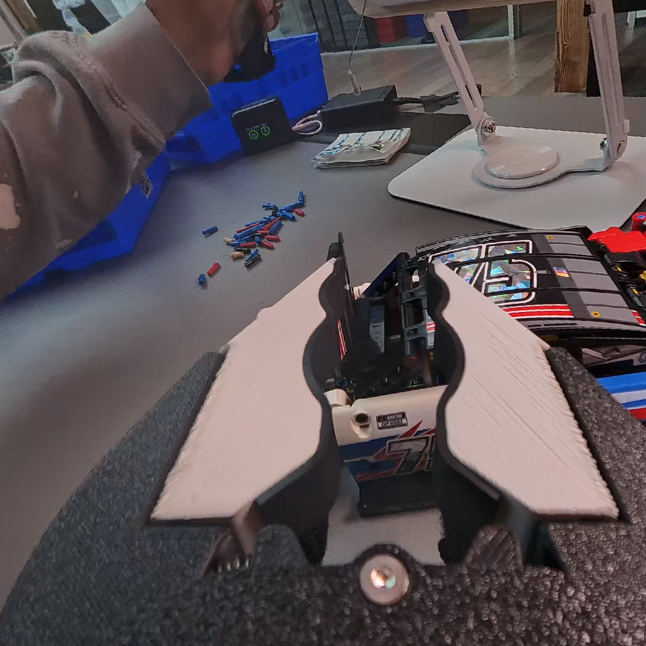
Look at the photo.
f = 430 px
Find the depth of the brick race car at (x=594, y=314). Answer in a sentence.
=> Measured from the camera, the brick race car at (x=594, y=314) is 5.7 in away.
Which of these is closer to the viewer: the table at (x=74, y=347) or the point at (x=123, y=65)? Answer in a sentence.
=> In this photo, of the table at (x=74, y=347) and the point at (x=123, y=65), the one closer to the camera is the point at (x=123, y=65).
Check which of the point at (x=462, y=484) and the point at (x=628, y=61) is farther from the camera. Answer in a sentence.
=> For the point at (x=462, y=484) versus the point at (x=628, y=61), the deeper object is the point at (x=628, y=61).
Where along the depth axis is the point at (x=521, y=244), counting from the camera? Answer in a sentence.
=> The photo places the point at (x=521, y=244) at a depth of 7.3 in.
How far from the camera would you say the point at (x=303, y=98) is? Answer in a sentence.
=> The range from the camera to the point at (x=303, y=98) is 28.3 in.
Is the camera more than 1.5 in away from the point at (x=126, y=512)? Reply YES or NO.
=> YES
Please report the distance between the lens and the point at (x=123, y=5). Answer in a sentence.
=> Along the camera's viewing axis, the point at (x=123, y=5) is 153.3 in out.
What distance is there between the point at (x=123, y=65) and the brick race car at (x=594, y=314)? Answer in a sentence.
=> As the crow flies, the point at (x=123, y=65) to the brick race car at (x=594, y=314) is 13.2 in.
